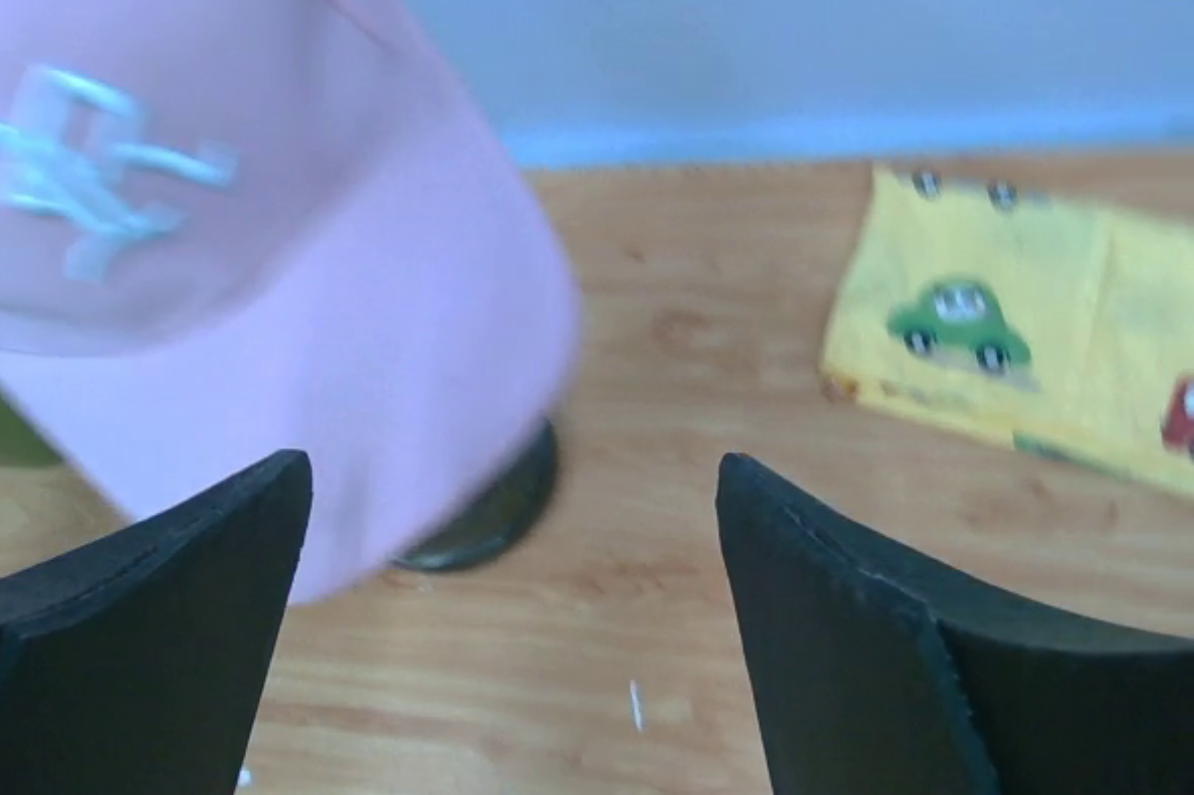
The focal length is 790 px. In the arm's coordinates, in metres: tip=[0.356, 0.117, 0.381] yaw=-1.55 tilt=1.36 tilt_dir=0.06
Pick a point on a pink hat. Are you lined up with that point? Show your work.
Pink hat: at (220, 224)
Spot straight below the gripper: (657, 689)
Offset right in the image ≈ -0.069 m
Offset up in the image ≈ 0.063 m
Image right, in the arm's axes = (cos(yaw), sin(yaw)) = (cos(-1.55), sin(-1.55)) = (0.021, -1.000)
Image up, in the arm's axes = (-sin(yaw), cos(yaw)) = (1.000, 0.021)
Move = offset right × image right + offset up × image up = -0.069 × (0.021, -1.000) + 0.063 × (1.000, 0.021) = (0.062, 0.070) m
Goal = tip + move = (0.356, 0.117) + (0.062, 0.070) = (0.418, 0.187) m
Length of the move = √(0.062² + 0.070²) = 0.094 m
Lined up (within 0.02 m)? 0.094 ≥ 0.02, so no
